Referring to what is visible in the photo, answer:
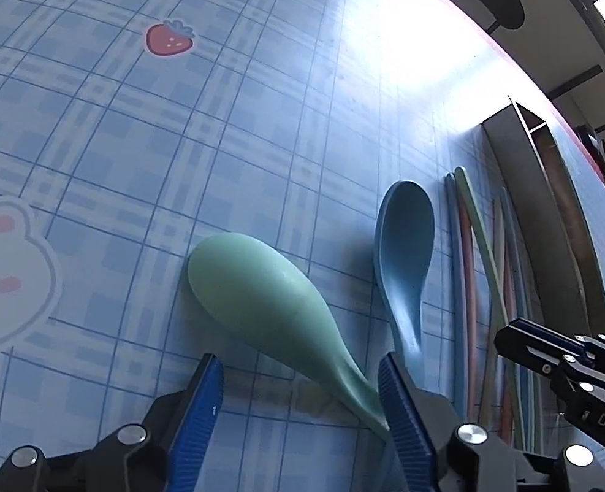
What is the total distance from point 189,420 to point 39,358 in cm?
5.6

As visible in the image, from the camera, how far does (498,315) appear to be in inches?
8.41

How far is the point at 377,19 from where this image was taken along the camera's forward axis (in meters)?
0.276

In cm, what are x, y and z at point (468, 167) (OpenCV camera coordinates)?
(12.5, -6.0, 26.5)

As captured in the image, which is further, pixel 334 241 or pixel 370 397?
pixel 334 241

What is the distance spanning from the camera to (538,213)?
10.53 inches

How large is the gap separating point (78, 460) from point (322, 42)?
24.7 centimetres

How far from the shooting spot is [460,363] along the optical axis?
0.620ft

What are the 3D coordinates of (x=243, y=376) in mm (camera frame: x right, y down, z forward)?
(-21, 47, 130)

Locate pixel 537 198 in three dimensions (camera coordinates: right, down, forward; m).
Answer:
(0.192, -0.042, 0.267)

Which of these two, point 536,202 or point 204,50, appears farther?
point 536,202

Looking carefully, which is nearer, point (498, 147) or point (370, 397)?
point (370, 397)

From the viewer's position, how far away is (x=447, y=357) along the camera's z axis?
0.188 metres

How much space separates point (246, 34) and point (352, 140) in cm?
8.5

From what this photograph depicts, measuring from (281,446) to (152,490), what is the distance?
0.241 ft

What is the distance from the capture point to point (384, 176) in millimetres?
206

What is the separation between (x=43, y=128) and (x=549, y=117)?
64.6 centimetres

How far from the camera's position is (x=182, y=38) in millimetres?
165

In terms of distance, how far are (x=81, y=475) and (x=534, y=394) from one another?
0.283 meters

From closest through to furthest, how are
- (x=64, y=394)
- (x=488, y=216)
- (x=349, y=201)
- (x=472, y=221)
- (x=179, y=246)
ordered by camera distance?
(x=64, y=394), (x=179, y=246), (x=349, y=201), (x=472, y=221), (x=488, y=216)

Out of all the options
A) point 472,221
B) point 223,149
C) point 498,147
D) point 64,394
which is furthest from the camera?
point 498,147

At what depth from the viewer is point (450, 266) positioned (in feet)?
0.701

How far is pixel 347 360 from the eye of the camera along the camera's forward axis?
0.139m
